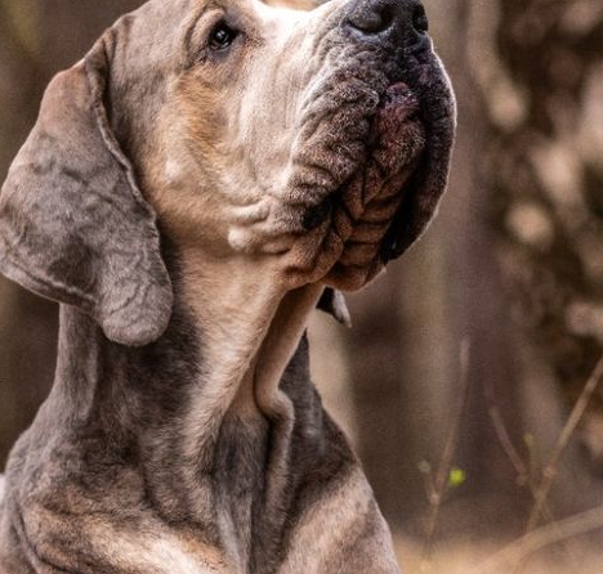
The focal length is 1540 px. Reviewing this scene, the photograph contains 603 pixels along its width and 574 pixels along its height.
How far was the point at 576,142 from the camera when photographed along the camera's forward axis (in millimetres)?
6210

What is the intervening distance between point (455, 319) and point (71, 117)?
983 cm

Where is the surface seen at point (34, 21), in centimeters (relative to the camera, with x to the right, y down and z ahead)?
(-157, -156, 895)

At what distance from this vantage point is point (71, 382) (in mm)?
3862

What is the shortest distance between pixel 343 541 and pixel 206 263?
782 mm

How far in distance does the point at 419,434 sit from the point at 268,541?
10.1 meters

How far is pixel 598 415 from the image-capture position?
621 centimetres

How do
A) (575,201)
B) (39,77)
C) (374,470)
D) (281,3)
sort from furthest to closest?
(374,470) → (39,77) → (575,201) → (281,3)

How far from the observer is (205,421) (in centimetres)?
383

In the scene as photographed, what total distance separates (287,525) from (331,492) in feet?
0.48

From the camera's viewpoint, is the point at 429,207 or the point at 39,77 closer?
the point at 429,207

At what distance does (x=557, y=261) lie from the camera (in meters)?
6.24

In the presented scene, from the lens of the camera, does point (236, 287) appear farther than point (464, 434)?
No

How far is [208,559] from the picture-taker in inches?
142

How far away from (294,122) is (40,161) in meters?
0.66

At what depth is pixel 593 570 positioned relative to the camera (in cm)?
971

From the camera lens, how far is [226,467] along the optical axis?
12.5 ft

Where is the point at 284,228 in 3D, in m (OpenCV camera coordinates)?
(-0.04, -0.14, 3.73)

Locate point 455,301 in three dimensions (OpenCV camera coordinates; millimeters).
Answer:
(1342, 129, 13514)

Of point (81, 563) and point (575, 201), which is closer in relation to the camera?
point (81, 563)

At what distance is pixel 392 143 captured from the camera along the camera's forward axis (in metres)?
3.65

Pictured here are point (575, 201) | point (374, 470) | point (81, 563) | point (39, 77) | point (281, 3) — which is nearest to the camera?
point (81, 563)

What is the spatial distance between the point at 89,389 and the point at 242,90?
855 millimetres
